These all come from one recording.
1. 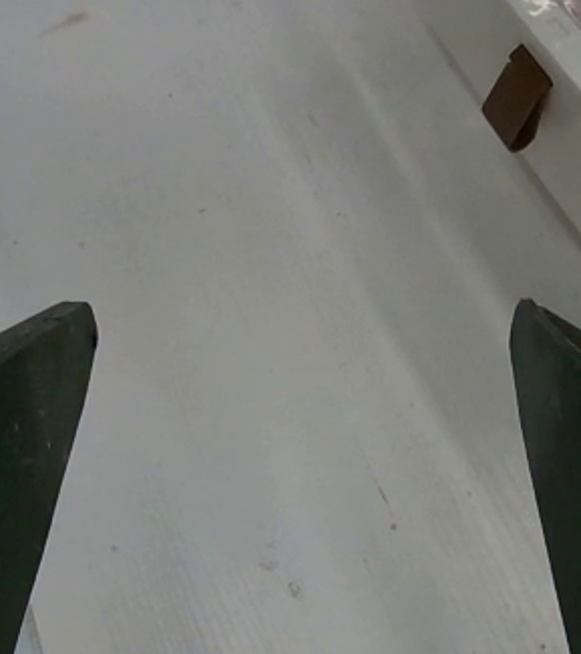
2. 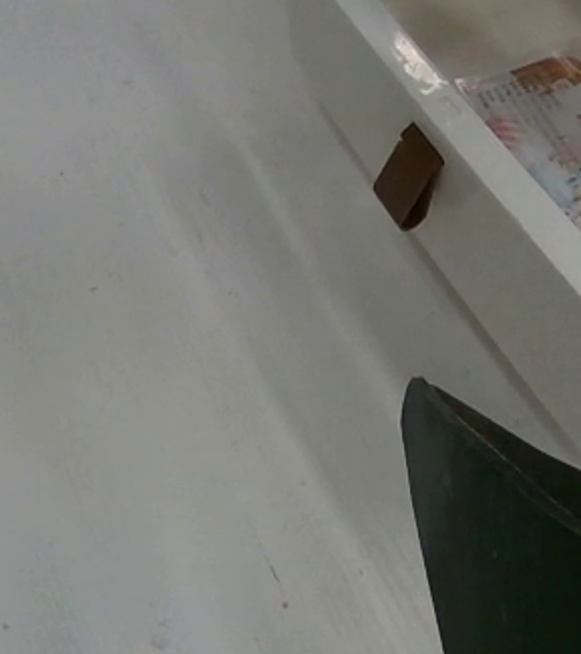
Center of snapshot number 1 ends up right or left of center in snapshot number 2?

left

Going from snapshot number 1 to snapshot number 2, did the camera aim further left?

no

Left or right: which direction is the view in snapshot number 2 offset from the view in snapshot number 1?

right

